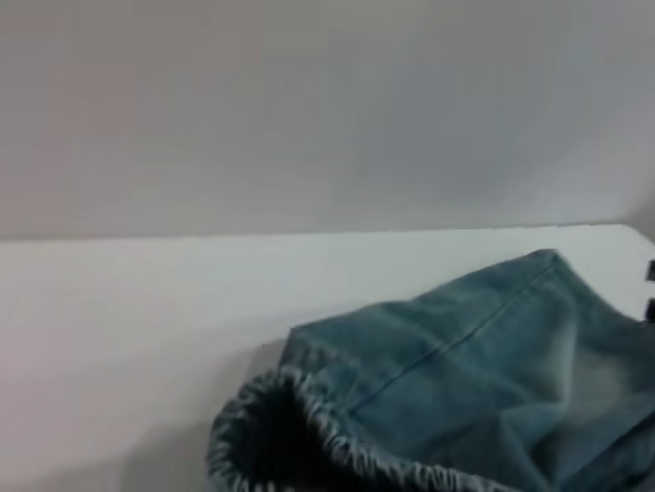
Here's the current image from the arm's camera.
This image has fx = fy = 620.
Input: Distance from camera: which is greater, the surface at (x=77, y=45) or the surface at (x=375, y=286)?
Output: surface at (x=375, y=286)
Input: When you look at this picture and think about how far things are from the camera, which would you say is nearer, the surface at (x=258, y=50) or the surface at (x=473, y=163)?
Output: surface at (x=258, y=50)
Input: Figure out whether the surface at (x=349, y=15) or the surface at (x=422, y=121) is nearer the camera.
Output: surface at (x=349, y=15)
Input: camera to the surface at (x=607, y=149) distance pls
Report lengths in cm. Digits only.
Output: 64.6
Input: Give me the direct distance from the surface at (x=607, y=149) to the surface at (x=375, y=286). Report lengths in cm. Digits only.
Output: 32.9
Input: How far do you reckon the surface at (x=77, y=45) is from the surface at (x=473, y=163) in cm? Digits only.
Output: 34.1
